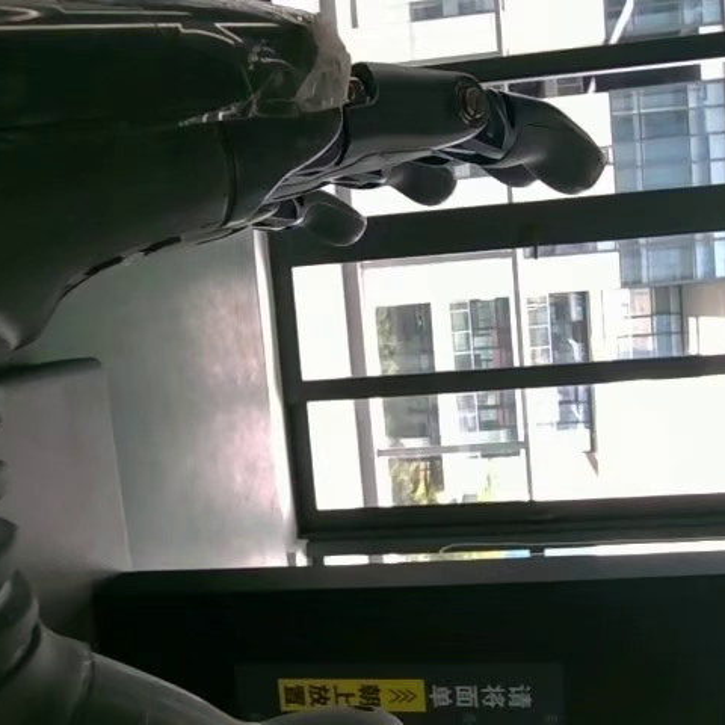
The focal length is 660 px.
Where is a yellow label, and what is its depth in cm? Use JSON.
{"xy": [397, 695], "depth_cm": 34.5}
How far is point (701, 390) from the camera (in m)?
2.340
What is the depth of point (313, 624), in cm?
34.8
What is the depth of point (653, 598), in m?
0.323
